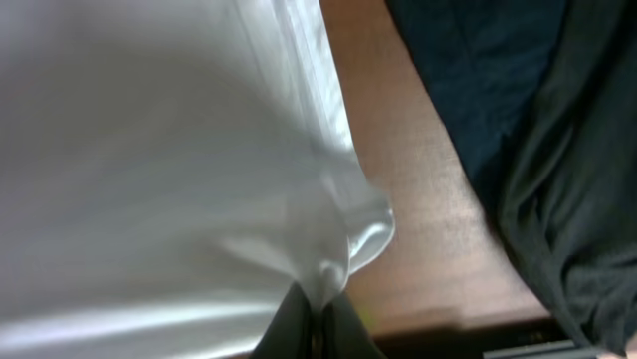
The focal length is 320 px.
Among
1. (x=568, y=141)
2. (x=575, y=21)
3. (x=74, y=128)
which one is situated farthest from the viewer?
(x=74, y=128)

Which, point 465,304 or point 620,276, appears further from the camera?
point 465,304

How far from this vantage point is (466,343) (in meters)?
0.278

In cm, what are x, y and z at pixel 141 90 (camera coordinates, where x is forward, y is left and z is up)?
(20.6, 11.1, 5.6)

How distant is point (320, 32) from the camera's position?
7.54 inches

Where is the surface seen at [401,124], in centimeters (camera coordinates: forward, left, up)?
(21.6, -5.7, 3.6)

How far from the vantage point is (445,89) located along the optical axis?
199 millimetres

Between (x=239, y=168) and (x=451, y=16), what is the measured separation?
0.160m

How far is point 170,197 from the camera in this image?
0.232 metres

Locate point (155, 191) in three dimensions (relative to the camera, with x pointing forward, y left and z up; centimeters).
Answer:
(23.1, 11.5, -1.0)

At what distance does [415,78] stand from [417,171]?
64mm

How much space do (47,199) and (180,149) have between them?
0.369ft

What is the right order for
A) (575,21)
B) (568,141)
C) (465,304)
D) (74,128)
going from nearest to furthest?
(575,21)
(568,141)
(74,128)
(465,304)

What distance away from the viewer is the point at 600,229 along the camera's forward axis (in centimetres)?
21.0

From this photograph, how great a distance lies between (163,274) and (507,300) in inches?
11.39

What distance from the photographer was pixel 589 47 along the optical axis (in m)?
0.175

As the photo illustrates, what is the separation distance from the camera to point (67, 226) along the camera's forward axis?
242 millimetres

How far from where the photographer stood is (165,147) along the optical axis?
221 mm

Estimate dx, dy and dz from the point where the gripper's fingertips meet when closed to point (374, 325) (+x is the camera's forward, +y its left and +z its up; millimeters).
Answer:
(201, -54, -100)

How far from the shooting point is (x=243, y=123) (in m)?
0.216

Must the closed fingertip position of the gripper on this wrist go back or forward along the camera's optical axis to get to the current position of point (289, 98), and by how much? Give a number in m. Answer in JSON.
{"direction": "forward", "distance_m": 0.113}

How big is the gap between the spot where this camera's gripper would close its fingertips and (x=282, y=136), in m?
0.141

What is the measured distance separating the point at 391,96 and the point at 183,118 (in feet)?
0.450

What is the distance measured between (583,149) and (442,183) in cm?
8.4

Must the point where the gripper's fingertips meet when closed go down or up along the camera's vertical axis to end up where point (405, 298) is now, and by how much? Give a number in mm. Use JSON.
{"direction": "down", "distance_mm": 70}

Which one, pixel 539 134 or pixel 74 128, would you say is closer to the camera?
pixel 539 134

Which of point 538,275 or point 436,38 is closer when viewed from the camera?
point 436,38
